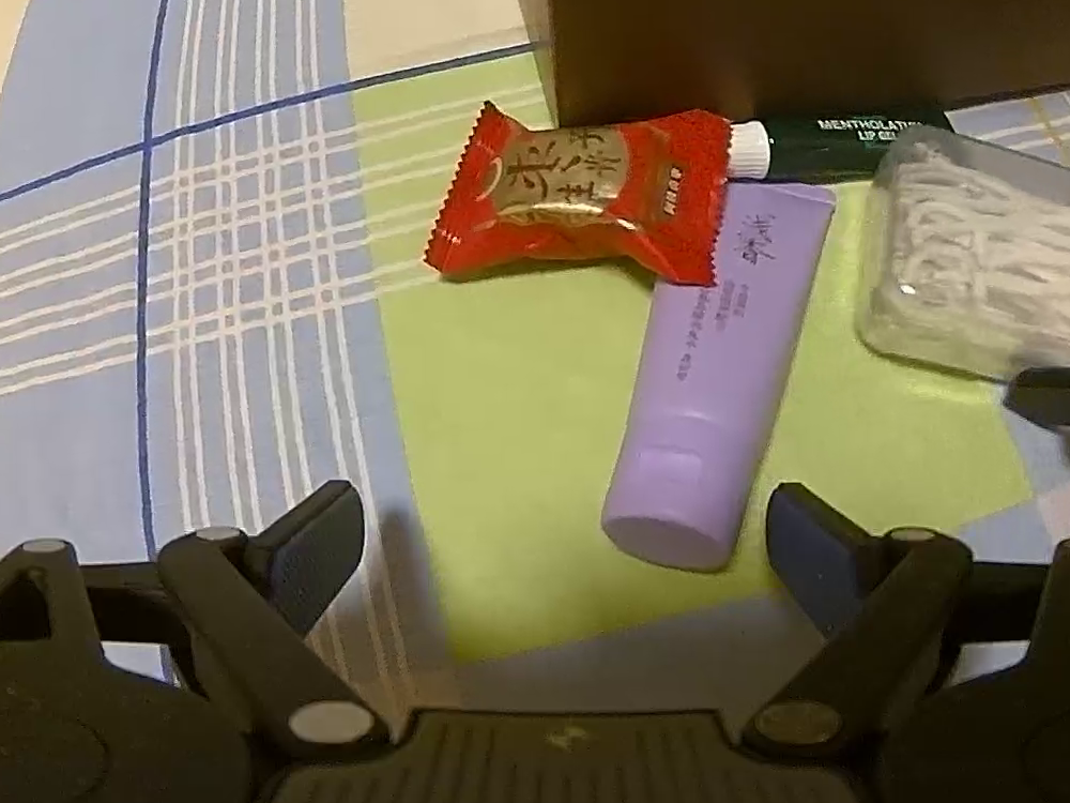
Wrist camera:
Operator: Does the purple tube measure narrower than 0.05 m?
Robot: yes
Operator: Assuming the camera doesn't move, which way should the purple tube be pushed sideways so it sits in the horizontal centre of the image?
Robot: left
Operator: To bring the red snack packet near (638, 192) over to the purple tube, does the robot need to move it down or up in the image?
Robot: down
